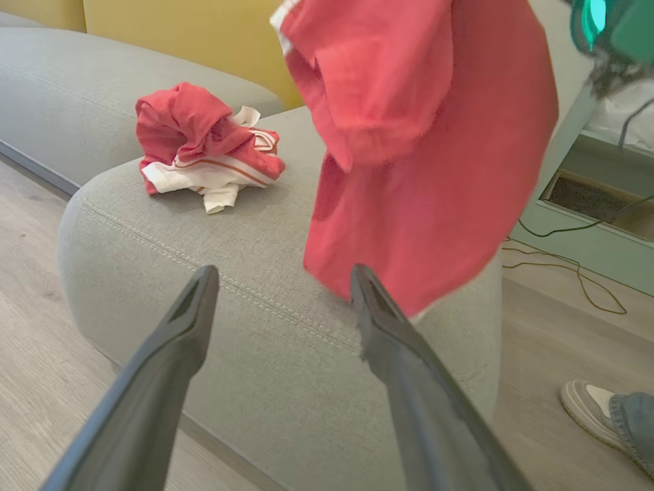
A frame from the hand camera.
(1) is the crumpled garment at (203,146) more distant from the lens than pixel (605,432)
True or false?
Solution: False.
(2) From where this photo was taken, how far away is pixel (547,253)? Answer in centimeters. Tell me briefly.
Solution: The depth of pixel (547,253) is 127.0 cm.
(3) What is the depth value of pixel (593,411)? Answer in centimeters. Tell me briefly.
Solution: In camera coordinates, pixel (593,411) has a depth of 68.8 cm.
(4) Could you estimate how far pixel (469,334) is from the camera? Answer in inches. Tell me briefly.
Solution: The distance between the lens and pixel (469,334) is 13.4 in.
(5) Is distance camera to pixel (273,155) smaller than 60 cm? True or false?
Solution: True.
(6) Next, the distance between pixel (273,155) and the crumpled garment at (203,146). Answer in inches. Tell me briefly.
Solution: As the crow flies, pixel (273,155) to the crumpled garment at (203,146) is 3.9 in.
